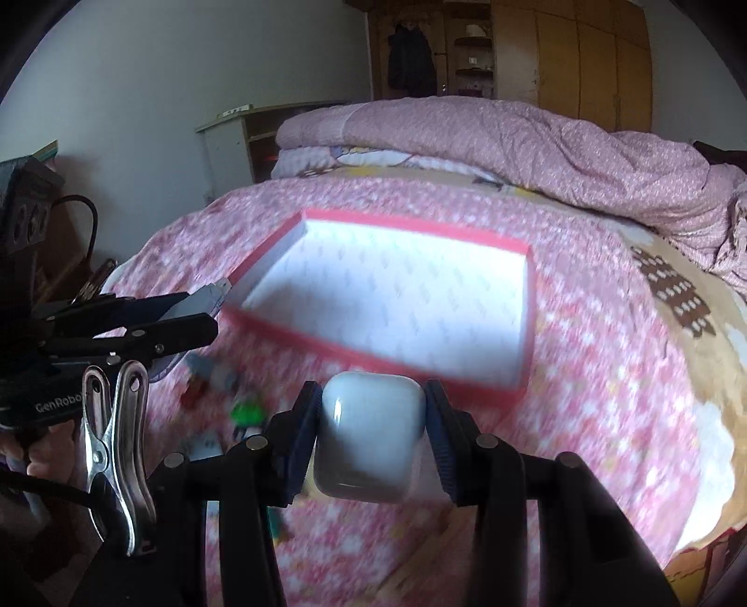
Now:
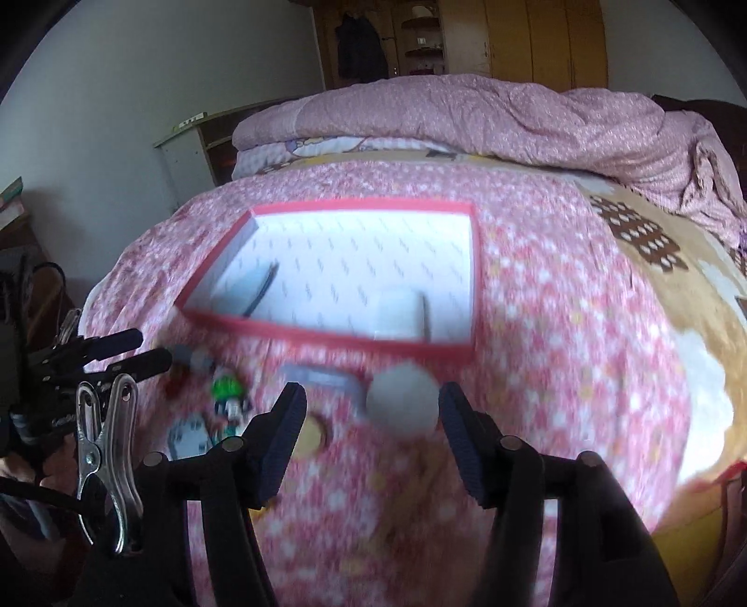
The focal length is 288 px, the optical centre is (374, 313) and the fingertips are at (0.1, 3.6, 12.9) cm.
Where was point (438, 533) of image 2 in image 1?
[447, 585]
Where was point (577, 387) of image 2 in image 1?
[602, 458]
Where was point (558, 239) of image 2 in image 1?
[603, 297]
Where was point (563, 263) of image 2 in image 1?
[606, 325]
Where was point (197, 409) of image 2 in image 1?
[213, 427]
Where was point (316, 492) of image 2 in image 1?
[332, 534]
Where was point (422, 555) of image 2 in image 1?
[428, 602]
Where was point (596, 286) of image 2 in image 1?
[635, 354]
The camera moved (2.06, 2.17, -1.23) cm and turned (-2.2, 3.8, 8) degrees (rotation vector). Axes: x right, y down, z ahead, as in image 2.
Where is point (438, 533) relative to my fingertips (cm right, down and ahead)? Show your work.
Match in image 1: (447, 585)
Lens distortion: too large to triangulate
Estimated depth ≈ 13.1 cm
Right of the camera ≈ 3.8 cm
Down from the camera ≈ 13.0 cm
From the fingertips = (right, down, depth) − fingertips = (3.8, 13.0, 13.1) − (0.1, 3.6, 12.9) = (3.7, 9.4, 0.2) cm
Between the fingers? no
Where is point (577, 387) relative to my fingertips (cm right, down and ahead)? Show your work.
Match in image 1: (602, 458)
Lens distortion: too large to triangulate
Estimated depth ≈ 16.4 cm
Right of the camera ≈ 14.6 cm
Down from the camera ≈ 5.3 cm
From the fingertips = (right, down, depth) − fingertips = (14.6, 5.3, 16.4) − (0.1, 3.6, 12.9) = (14.5, 1.7, 3.5) cm
Between the fingers? no
